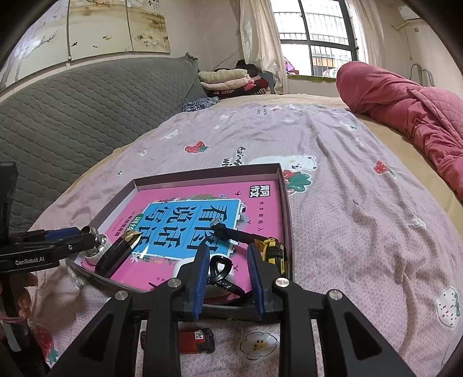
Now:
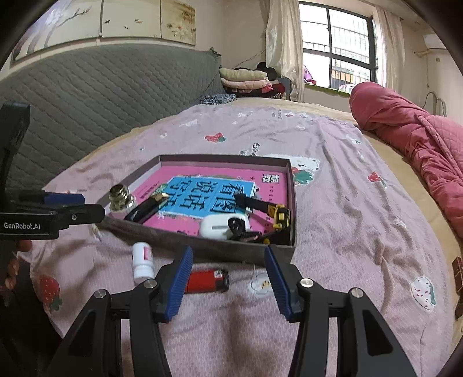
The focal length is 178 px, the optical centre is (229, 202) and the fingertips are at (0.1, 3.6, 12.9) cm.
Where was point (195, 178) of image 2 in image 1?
[172, 203]
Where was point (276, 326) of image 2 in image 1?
out of view
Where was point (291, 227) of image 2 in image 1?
[288, 266]
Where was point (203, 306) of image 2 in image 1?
[188, 368]
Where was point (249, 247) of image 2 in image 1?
[233, 304]
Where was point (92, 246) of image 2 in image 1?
[73, 295]
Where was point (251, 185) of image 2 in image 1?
[236, 205]
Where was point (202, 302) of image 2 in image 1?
[187, 364]
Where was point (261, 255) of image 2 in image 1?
[248, 315]
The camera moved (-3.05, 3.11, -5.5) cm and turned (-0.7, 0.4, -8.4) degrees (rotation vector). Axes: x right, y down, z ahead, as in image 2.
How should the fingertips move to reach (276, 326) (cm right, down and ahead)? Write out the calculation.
In image 1: out of view, so can't triangulate
Depth by eye ≈ 12.7 cm
Right of the camera ≈ 4.2 cm
Down from the camera ≈ 11.1 cm
Offset = (right, down, depth) - fingertips = (4.2, 11.1, 12.7) - (0.1, 3.6, 12.9) = (4.1, 7.5, -0.2) cm
Between the fingers? no
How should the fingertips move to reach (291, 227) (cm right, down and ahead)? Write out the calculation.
In image 1: (288, 266)
Lens distortion: too large to triangulate
Depth by eye ≈ 19.5 cm
Right of the camera ≈ 7.1 cm
Down from the camera ≈ 2.8 cm
Offset = (right, down, depth) - fingertips = (7.1, 2.8, 19.5) - (0.1, 3.6, 12.9) = (7.0, -0.8, 6.6) cm
Between the fingers? no
